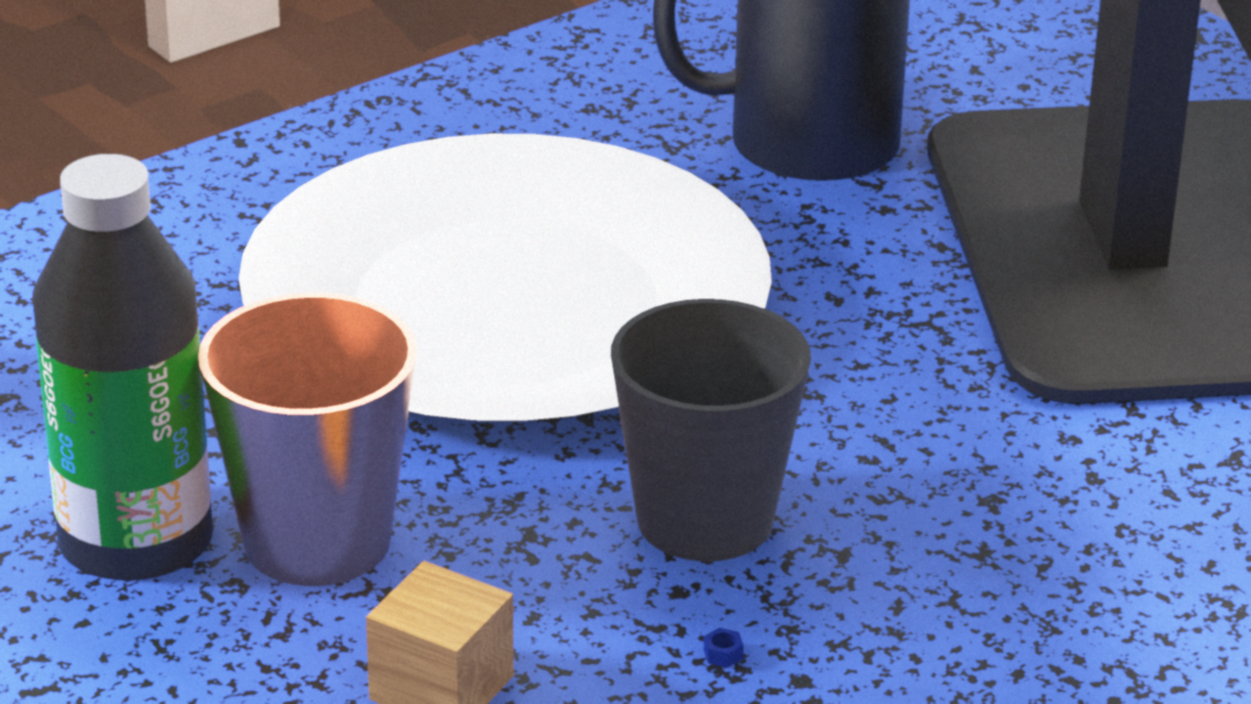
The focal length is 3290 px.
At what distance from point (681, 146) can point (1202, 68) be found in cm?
25.4

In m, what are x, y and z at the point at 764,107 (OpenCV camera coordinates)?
(0.060, -0.106, 1.427)

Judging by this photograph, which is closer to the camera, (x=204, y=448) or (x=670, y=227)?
(x=204, y=448)

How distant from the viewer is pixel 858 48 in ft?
4.602

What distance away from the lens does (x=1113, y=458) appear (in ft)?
4.158

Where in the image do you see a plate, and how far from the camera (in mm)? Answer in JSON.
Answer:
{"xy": [509, 260], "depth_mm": 1372}

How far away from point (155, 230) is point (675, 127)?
14.96 inches

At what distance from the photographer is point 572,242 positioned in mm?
1384

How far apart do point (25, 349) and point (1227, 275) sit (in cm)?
49.2

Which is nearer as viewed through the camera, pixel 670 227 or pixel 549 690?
pixel 549 690

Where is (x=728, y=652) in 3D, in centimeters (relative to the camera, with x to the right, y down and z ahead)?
(3.6, 10.6, 115.6)

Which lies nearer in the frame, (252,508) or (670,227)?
(252,508)

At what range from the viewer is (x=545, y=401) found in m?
1.270

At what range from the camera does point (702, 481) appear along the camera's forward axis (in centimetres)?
118.2

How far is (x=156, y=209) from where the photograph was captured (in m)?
1.409

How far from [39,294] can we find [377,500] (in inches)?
5.54

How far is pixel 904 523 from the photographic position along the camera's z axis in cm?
123.1

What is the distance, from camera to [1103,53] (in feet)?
4.431
